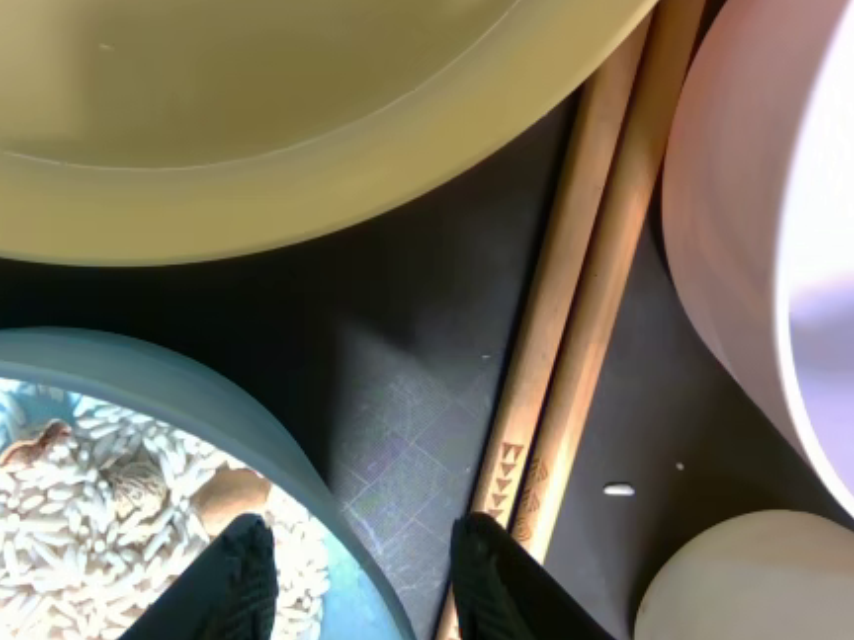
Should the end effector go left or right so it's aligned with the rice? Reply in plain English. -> The side of the gripper that the rice is on is the left.
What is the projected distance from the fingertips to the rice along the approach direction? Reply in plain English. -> The approach depth from the fingertips to the rice is about 7 millimeters.
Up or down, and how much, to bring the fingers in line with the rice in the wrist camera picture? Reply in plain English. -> Seen from the wrist camera, the rice sits off the gripper axis vertically, at 14 millimeters down.
